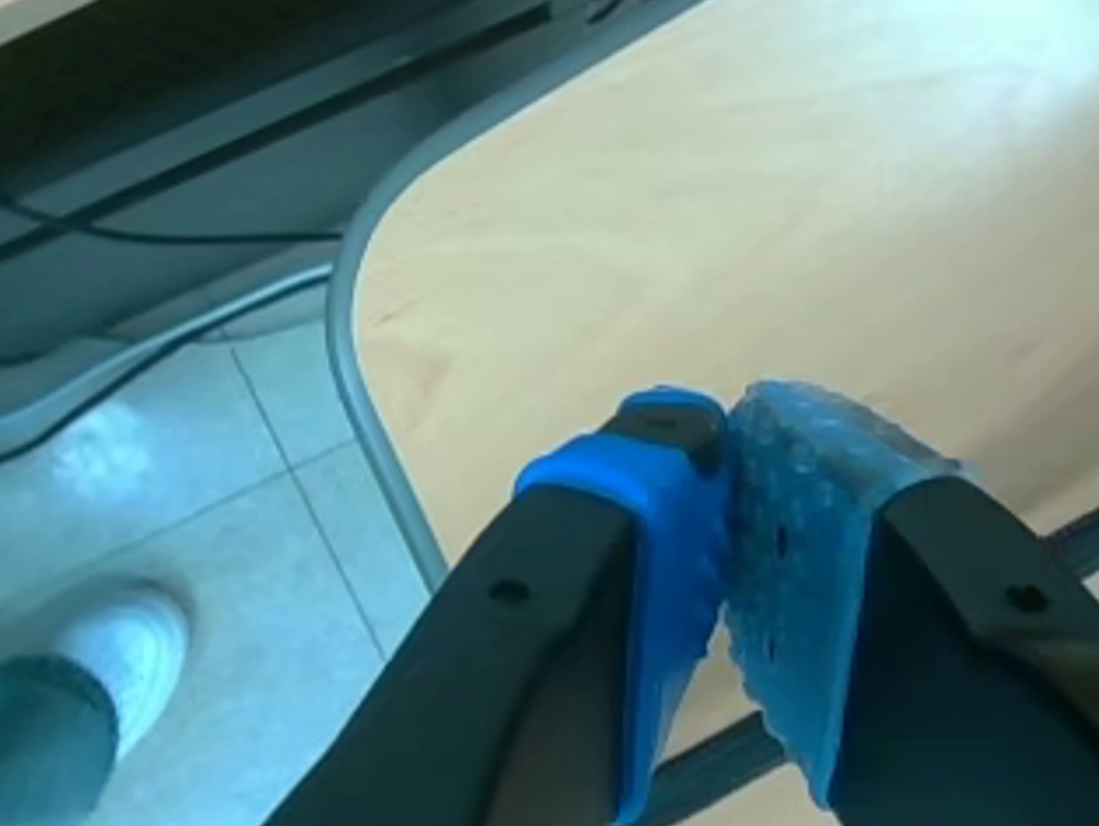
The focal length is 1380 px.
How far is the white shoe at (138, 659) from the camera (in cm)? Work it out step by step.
Physical size ≈ 9.5 cm
Edges: (103, 601), (166, 706)
Apparent size = √((166 - 103)² + (706 - 601)²) = 122 px
Depth = focal length × physical size / apparent size = 1380 × 9.5 / 122 = 107.5 cm
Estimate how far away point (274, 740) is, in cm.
109.7
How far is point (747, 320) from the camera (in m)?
0.37
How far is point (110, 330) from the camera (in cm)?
105.5
